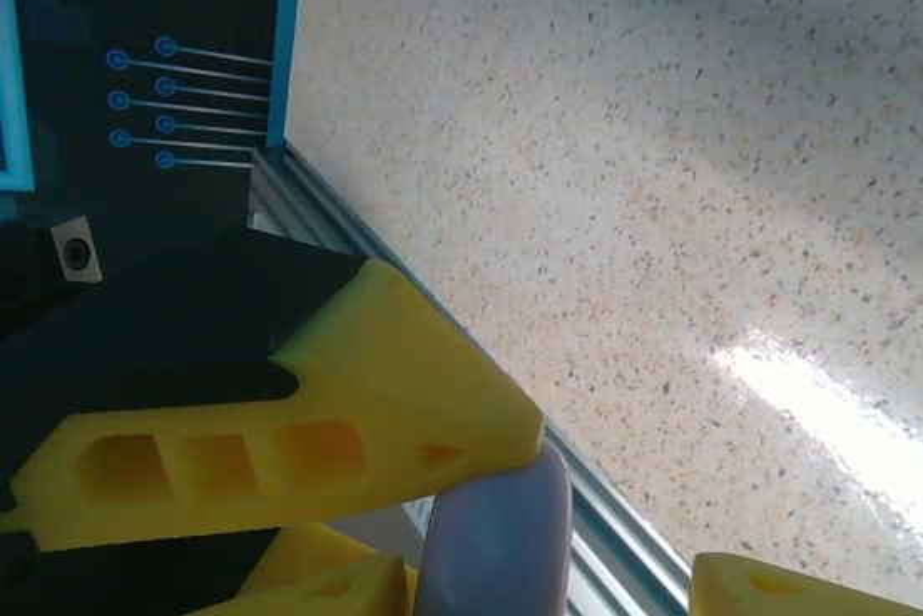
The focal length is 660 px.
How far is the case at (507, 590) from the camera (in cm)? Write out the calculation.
True size ≈ 1.8 cm
Opposite edges: (419, 583), (566, 596)
Size in the image = √((566 - 419)² + (596 - 583)²) = 148 px
Distance = focal length · true size / size in the image = 660 · 1.8 / 148 = 8.0 cm
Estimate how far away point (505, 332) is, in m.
0.381
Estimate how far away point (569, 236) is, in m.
0.331
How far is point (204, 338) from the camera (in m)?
0.078
